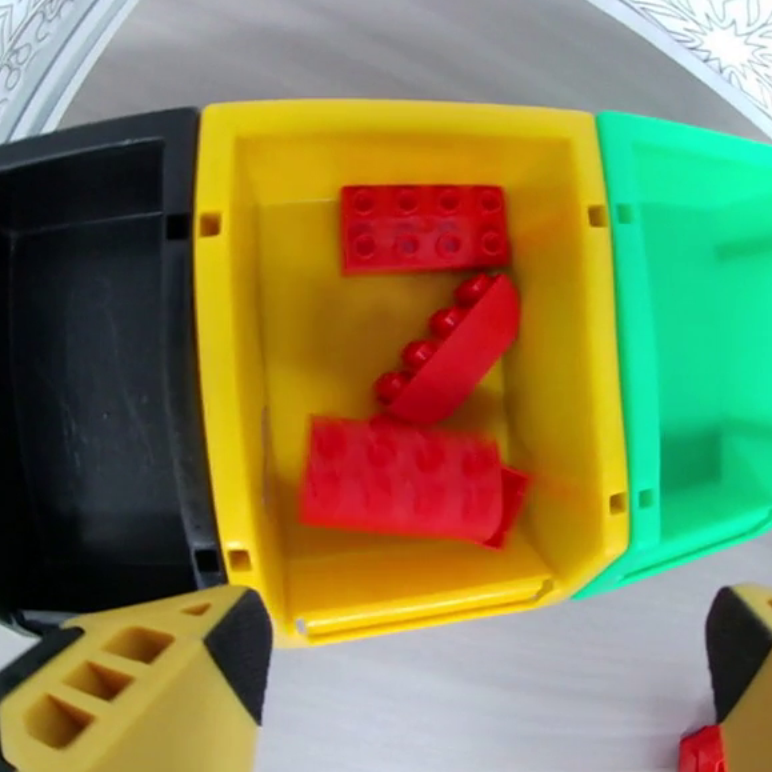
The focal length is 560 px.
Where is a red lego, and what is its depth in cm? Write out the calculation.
Pixel: (399, 228)
Opposite edges: (341, 230), (505, 225)
Apparent span = sqrt((505 - 341)**2 + (230 - 225)**2) = 164 px
True span ~ 6.2 cm
Distance = focal length * true span / apparent span = 560 * 6.2 / 164 = 21.2 cm
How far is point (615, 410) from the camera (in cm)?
16.7
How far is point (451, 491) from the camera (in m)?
0.184
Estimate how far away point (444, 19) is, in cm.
22.7
